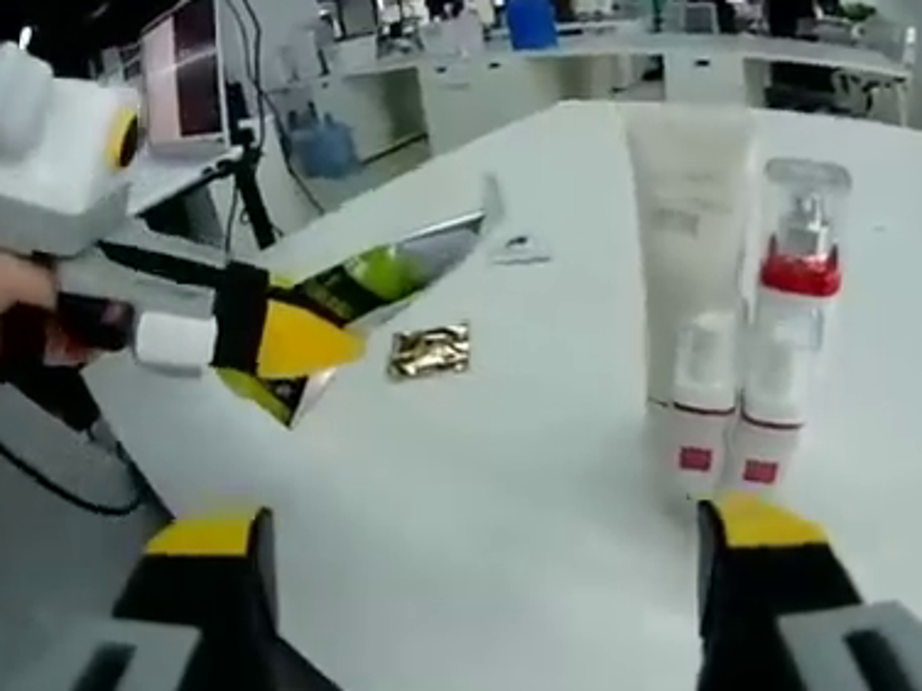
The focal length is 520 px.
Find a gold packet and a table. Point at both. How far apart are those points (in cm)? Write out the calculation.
Gold packet: pixel (430, 349), depth ≈ 39.9 cm
Table: pixel (491, 555), depth ≈ 23.4 cm
Offset in the image plane ≈ 9.7 cm
Depth offset = 39.9 - 23.4 = 16.5 cm
Straight-line distance = √(offset in the image plane² + depth offset²) = √(9.7² + 16.5²) = 19.1 cm
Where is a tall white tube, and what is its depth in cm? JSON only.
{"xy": [687, 248], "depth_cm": 21.7}
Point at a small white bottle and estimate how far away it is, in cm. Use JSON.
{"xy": [700, 407], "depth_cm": 19.2}
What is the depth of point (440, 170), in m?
0.829
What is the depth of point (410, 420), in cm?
33.2
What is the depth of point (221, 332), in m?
0.180
